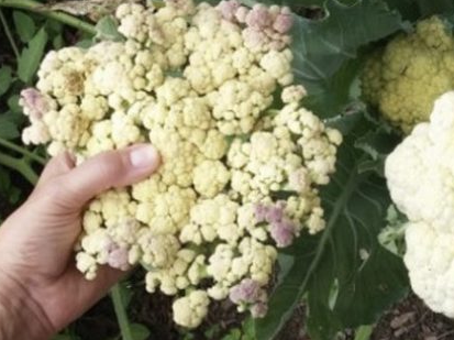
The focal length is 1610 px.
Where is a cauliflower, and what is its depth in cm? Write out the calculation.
Pixel: (196, 140)
Opposite edges: (136, 4), (255, 311)
Apparent size = √((255 − 136)² + (311 − 4)²) = 329 px
Actual size ≈ 19.0 cm
Distance = focal length × actual size ÷ apparent size = 1610 × 19.0 ÷ 329 = 93.0 cm
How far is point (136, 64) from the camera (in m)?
0.933
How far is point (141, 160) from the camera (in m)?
0.925
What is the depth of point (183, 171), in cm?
93.0
